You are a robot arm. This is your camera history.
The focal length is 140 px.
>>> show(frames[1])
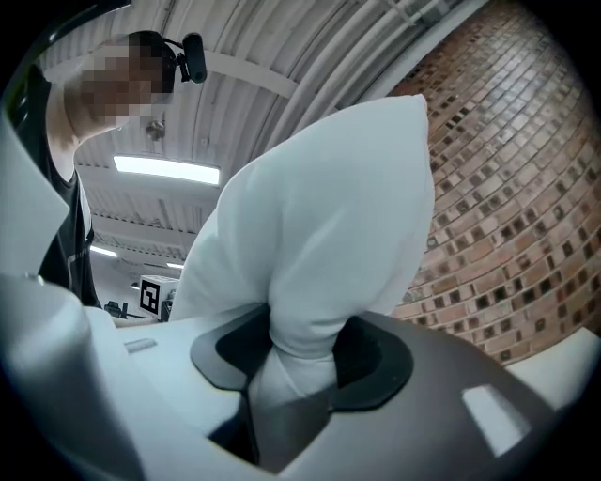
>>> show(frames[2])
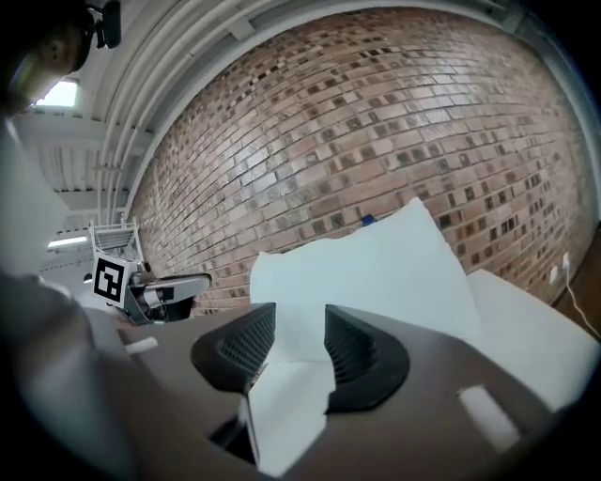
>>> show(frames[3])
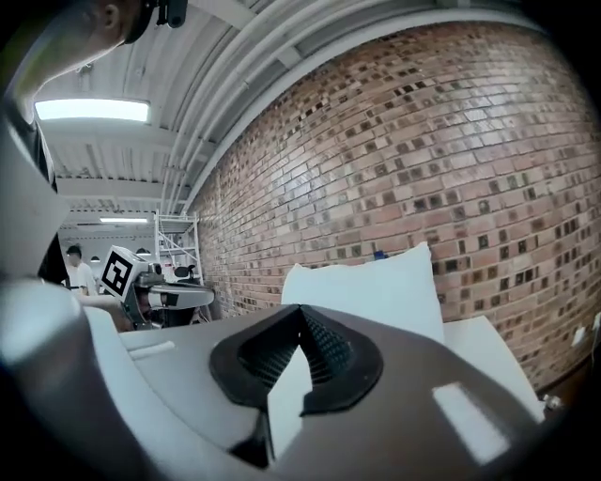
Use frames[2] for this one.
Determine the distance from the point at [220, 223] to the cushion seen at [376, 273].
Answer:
0.69 m.
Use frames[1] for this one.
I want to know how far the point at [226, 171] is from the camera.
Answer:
1.64 m.
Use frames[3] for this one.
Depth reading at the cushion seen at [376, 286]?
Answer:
0.42 m.
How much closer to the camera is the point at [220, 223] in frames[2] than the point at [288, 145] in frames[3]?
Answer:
0.14 m.
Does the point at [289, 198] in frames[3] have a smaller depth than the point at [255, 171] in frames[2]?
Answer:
No.
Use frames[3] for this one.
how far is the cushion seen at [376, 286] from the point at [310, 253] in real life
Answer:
0.37 m.
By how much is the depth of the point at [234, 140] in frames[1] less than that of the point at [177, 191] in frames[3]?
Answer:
0.73 m.
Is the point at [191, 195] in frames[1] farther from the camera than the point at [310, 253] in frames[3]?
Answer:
Yes.
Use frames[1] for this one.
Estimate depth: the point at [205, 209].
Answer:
2.24 m.
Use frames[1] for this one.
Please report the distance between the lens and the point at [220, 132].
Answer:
1.21 m.
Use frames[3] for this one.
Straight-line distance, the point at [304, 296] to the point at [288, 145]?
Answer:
0.86 m.
